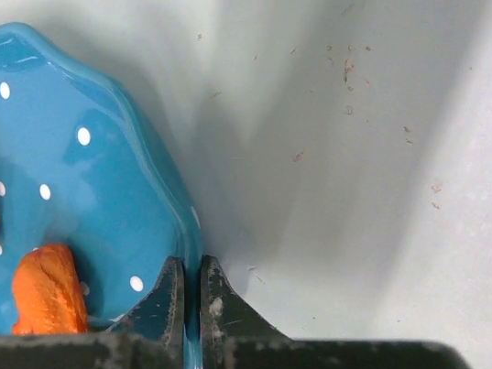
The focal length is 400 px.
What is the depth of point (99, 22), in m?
0.153
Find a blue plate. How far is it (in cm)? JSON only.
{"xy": [71, 174], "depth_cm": 17.3}
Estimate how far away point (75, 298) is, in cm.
16.8
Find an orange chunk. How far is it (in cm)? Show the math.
Position in the image: (47, 290)
Edge pixels: (12, 290), (83, 288)
Apparent span = sqrt((83 - 12)**2 + (290 - 288)**2) = 71 px
True span ~ 3.2 cm
Depth = focal length * true span / apparent span = 400 * 3.2 / 71 = 18.0 cm
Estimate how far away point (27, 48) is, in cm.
16.0
